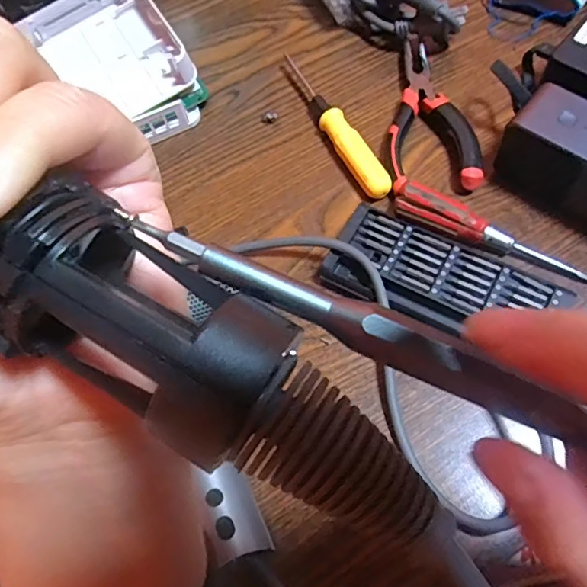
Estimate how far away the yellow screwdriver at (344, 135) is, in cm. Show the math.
Edges: (286, 55), (386, 197)
True span across the line of sight ≈ 13.6 cm
Span in pixels = √((386 − 286)² + (197 − 55)²) = 174 px
Focal length ≈ 520 px
Distance from the camera = focal length × true span / span in pixels = 520 × 13.6 / 174 = 40.6 cm
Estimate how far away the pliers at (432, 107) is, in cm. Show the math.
Edges: (409, 34), (469, 193)
True span across the line of sight ≈ 13.3 cm
Span in pixels = √((469 − 409)² + (193 − 34)²) = 170 px
Distance from the camera = focal length × true span / span in pixels = 520 × 13.3 / 170 = 40.7 cm
